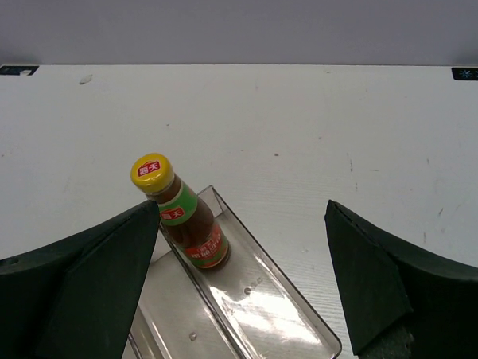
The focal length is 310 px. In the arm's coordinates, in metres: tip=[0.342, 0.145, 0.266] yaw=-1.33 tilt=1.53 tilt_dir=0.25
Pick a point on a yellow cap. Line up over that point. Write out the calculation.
Yellow cap: at (153, 173)
Going straight down, the gripper lands at: (284, 322)
Error right in the picture ≈ -0.084 m
Error up in the picture ≈ 0.071 m
Picture right, in the arm's axes = (cos(yaw), sin(yaw)) = (cos(-1.33), sin(-1.33)) = (0.238, -0.971)
Picture up, in the arm's axes = (-sin(yaw), cos(yaw)) = (0.971, 0.238)
Move = error right × picture right + error up × picture up = -0.084 × (0.238, -0.971) + 0.071 × (0.971, 0.238) = (0.049, 0.098) m
Target = tip + move = (0.342, 0.145) + (0.049, 0.098) = (0.391, 0.243) m
Distance to move = √(0.049² + 0.098²) = 0.110 m
Already lined up (within 0.02 m)? 0.110 ≥ 0.02, so no
